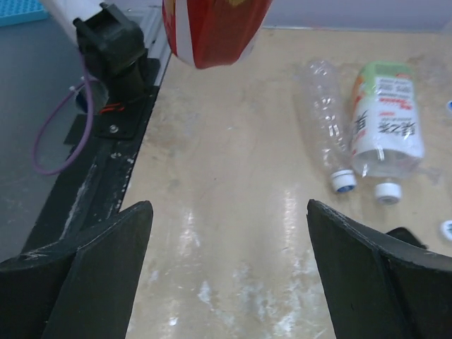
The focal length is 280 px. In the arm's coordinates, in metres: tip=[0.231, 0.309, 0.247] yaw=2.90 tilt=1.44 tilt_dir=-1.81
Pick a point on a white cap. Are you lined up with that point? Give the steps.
White cap: pixel (342, 179)
Spot straight below the gripper: (233, 286)
Error right in the image: about 0.148 m
Error up in the image: about 0.129 m
Image right, in the arm's axes = (cos(yaw), sin(yaw)) = (cos(2.90), sin(2.90)) = (-0.971, 0.239)
Image up, in the arm's axes = (-sin(yaw), cos(yaw)) = (-0.239, -0.971)
Move = error right * image right + error up * image up = 0.148 * (-0.971, 0.239) + 0.129 * (-0.239, -0.971) = (-0.175, -0.090) m
Target = tip + move = (0.231, 0.309) + (-0.175, -0.090) = (0.056, 0.219) m
Distance to move = sqrt((-0.175)^2 + (-0.090)^2) = 0.197 m
Lined up (within 0.02 m)? 0.197 >= 0.02, so no
